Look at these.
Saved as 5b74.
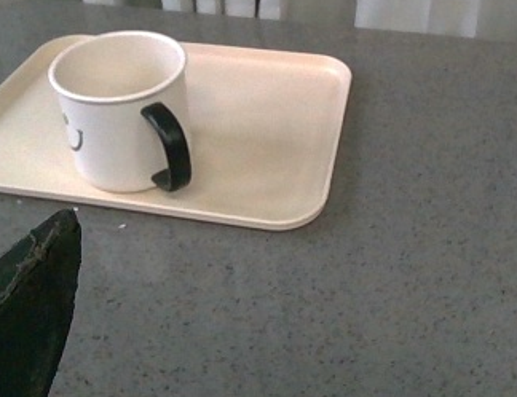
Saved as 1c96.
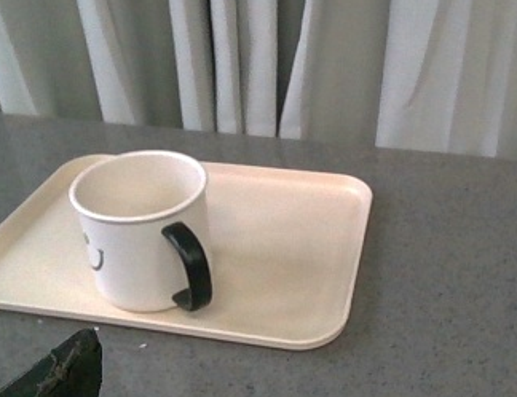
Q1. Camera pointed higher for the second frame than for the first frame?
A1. yes

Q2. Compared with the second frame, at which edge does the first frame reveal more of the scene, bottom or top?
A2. bottom

